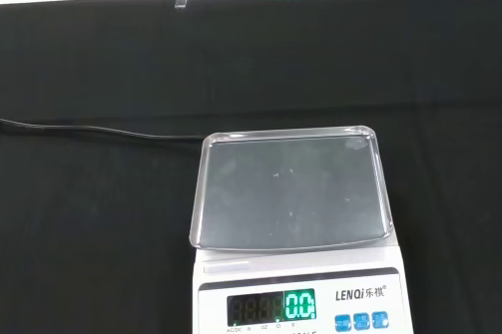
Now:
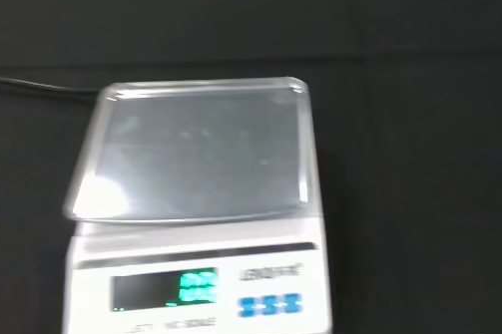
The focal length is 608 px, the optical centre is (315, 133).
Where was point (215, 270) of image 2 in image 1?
[313, 291]
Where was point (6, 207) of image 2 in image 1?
[120, 241]
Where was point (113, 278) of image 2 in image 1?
[230, 298]
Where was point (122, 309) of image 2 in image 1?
[238, 324]
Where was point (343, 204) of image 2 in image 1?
[411, 237]
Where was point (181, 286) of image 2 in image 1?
[286, 305]
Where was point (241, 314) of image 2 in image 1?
[338, 329]
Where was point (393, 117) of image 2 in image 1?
[447, 159]
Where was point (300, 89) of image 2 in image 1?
[370, 135]
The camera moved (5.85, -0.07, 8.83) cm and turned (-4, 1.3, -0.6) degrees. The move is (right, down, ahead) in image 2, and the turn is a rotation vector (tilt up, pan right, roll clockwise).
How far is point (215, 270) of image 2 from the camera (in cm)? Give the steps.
Same point in image 1: (313, 291)
Lens distortion: small
Corrected for the turn = (313, 291) rotated by (4, -1.3, 0.6) degrees = (298, 246)
Disparity in x = 298 - 215 = 83 px
Pixels from centre = 298 - 315 = -17 px
Depth = (focal length * move right - pixels from centre * move ahead) / disparity = (608 * 5.85 - (-17) * 8.83) / 83 = (3556.8 - (-150.11)) / 83 = 3706.91 / 83 = 44.7 cm
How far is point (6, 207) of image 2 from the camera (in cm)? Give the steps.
Same point in image 1: (120, 241)
Lens distortion: small
Corrected for the turn = (120, 241) rotated by (4, -1.3, 0.6) degrees = (106, 196)
Disparity in x = 106 - 6 = 100 px
Pixels from centre = 106 - 315 = -209 px
Depth = (focal length * move right - pixels from centre * move ahead) / disparity = (608 * 5.85 - (-209) * 8.83) / 100 = (3556.8 - (-1845.47)) / 100 = 5402.27 / 100 = 54.0 cm
